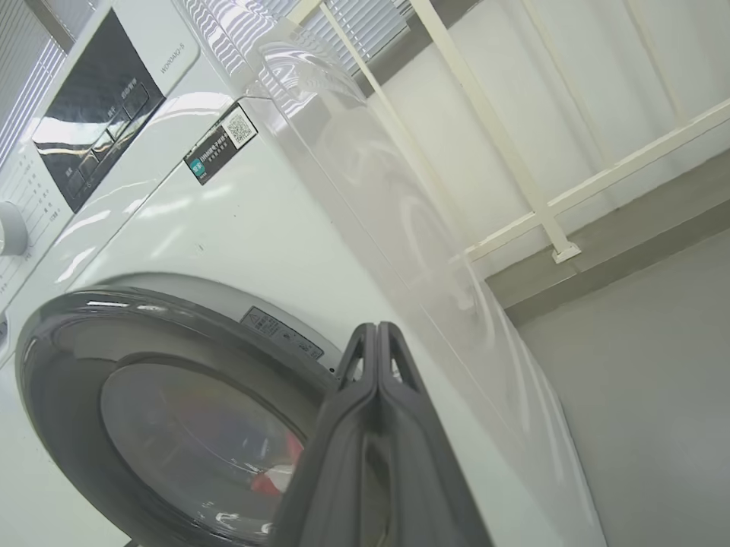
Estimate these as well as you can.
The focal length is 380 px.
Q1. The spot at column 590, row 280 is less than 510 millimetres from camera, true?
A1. no

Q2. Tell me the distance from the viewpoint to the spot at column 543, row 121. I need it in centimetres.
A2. The z-distance from the camera to the spot at column 543, row 121 is 113.1 centimetres.

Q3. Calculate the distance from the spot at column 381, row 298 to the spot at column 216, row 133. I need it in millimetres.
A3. The straight-line distance between the spot at column 381, row 298 and the spot at column 216, row 133 is 178 millimetres.

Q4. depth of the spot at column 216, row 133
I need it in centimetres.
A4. The z-distance from the camera to the spot at column 216, row 133 is 28.8 centimetres.

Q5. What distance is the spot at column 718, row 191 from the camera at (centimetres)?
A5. The range from the camera to the spot at column 718, row 191 is 92.6 centimetres.

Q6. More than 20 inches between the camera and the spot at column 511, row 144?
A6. yes

